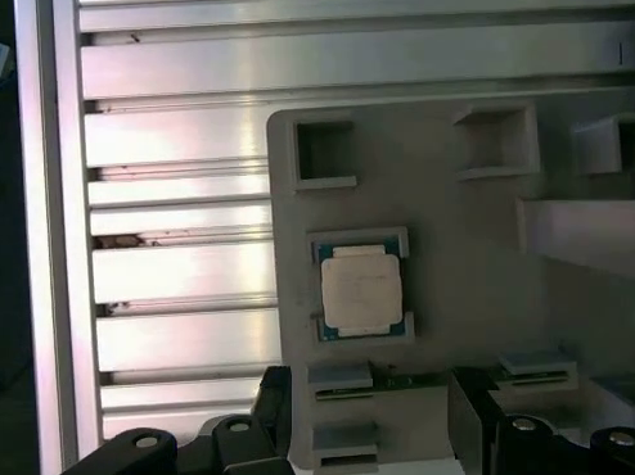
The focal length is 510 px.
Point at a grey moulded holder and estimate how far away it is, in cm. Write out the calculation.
Position in the image: (500, 131)
Edge pixels: (494, 100), (500, 177)
Size in pixels = √((500 - 494)² + (177 - 100)²) = 77 px
Real size ≈ 4.0 cm
Depth = focal length · real size / size in pixels = 510 · 4.0 / 77 = 26.5 cm
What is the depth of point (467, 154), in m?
0.294
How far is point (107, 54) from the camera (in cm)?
29.6
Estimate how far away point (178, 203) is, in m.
0.298
